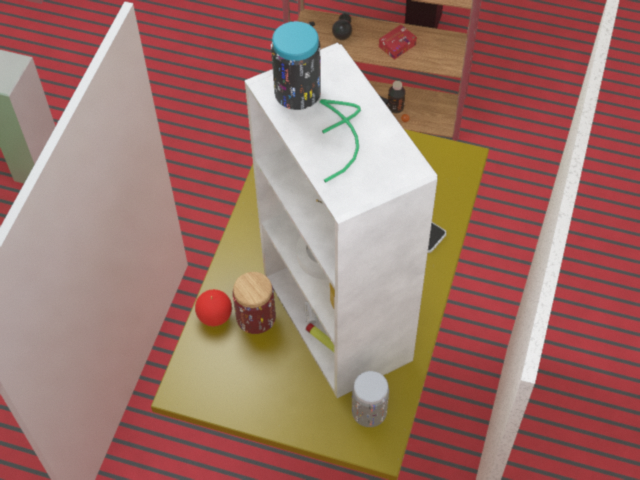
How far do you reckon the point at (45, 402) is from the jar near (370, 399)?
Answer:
I'd say 0.91 metres.
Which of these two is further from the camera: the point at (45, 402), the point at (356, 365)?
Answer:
The point at (45, 402).
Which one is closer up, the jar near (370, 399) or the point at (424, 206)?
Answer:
The point at (424, 206), by the look of it.
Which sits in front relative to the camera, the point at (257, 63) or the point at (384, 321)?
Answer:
That would be the point at (384, 321).
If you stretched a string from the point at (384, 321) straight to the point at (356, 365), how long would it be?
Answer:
They're about 0.14 metres apart.
